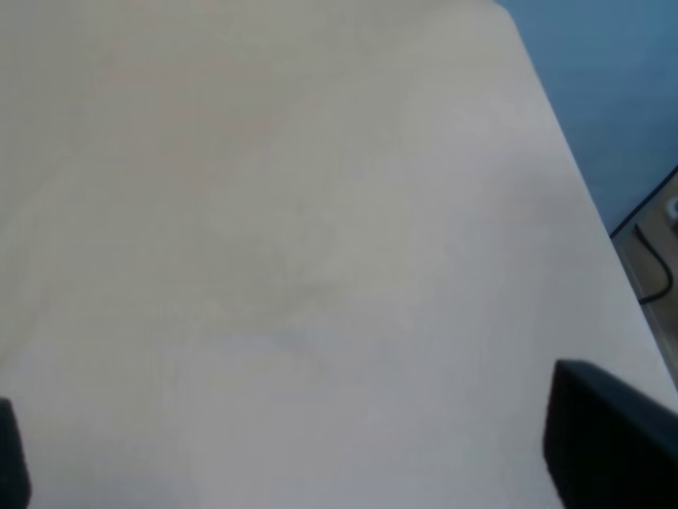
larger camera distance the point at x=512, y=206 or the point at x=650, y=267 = the point at x=650, y=267
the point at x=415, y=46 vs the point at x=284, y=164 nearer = the point at x=284, y=164
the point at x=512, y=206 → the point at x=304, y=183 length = 0.16 metres
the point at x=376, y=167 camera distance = 0.49 metres
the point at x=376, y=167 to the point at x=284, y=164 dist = 0.07 metres
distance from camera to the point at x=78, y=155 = 0.47 metres
